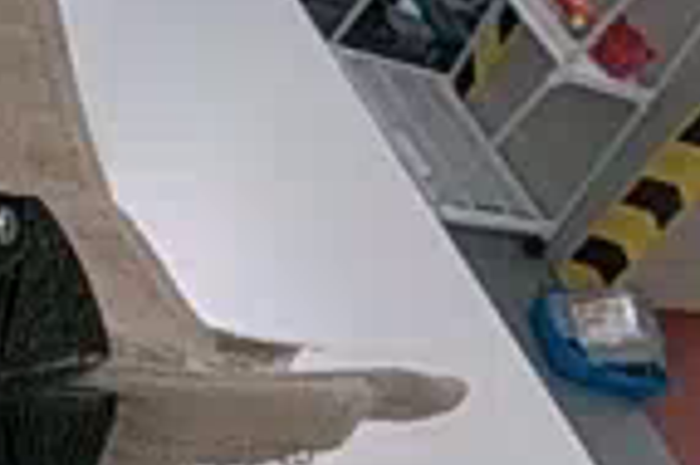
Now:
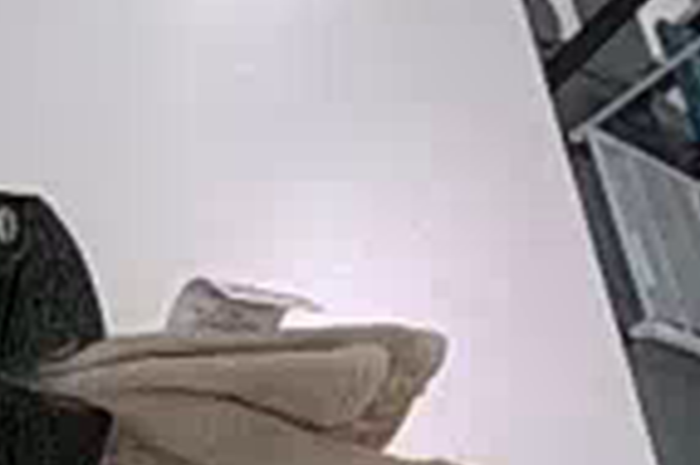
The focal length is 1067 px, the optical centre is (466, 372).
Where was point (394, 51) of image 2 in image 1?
out of view
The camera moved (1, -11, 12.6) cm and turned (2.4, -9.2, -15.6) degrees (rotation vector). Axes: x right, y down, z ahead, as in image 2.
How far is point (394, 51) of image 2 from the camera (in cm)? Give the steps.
Same point in image 1: out of view, so can't triangulate
Depth ≈ 53.1 cm
